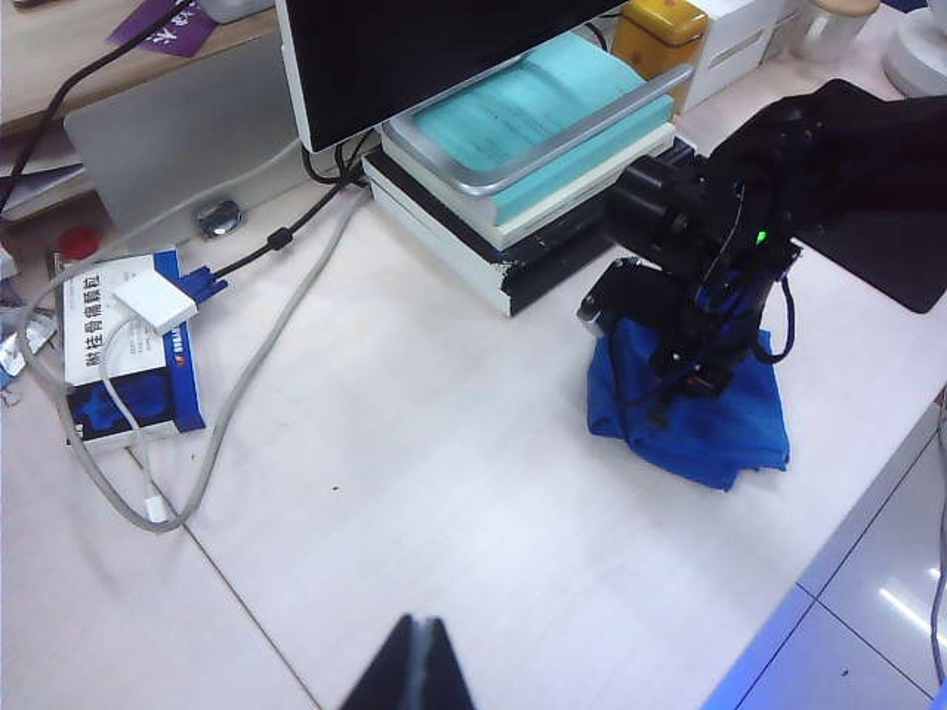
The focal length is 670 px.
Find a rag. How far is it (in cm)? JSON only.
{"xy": [709, 422], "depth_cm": 55.1}
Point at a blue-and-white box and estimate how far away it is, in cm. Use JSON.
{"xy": [126, 372], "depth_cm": 55.3}
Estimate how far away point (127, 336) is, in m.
0.57
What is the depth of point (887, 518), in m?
1.41
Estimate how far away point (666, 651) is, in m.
0.47
